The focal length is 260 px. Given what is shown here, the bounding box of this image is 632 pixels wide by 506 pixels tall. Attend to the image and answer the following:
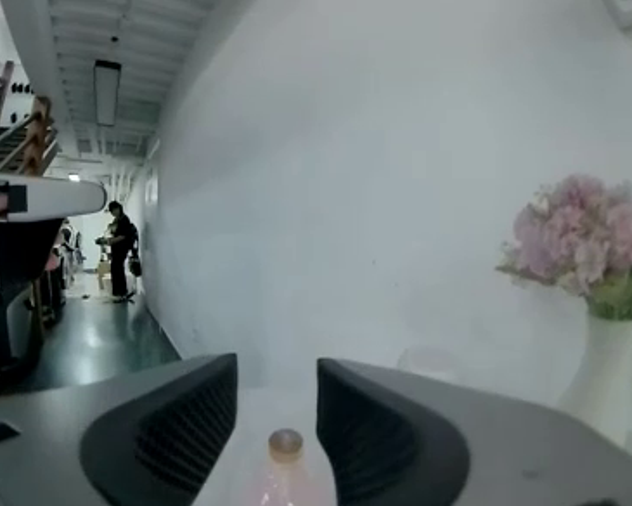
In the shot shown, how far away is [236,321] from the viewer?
1.07 m

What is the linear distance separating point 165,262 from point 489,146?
2508 millimetres

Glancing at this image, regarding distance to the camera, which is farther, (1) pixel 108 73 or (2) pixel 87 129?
(2) pixel 87 129

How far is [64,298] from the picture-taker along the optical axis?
2924 mm

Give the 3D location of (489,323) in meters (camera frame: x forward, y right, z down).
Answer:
(0.392, 0.281, 0.115)

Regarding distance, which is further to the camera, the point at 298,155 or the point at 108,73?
the point at 108,73

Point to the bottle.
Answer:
(284, 486)

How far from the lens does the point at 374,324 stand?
562 mm

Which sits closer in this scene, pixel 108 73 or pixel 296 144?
pixel 296 144

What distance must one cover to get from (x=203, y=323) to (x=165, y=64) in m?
2.30

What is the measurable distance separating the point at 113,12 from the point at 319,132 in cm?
197.3

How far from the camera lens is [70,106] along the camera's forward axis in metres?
2.03

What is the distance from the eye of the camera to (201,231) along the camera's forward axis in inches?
53.84

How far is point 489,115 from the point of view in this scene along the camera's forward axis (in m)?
0.36

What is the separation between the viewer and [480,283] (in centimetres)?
40.1

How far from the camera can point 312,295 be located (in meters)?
0.71

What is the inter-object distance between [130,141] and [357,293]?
4.21 meters

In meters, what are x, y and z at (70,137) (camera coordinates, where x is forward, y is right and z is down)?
(2.603, -3.592, -1.672)
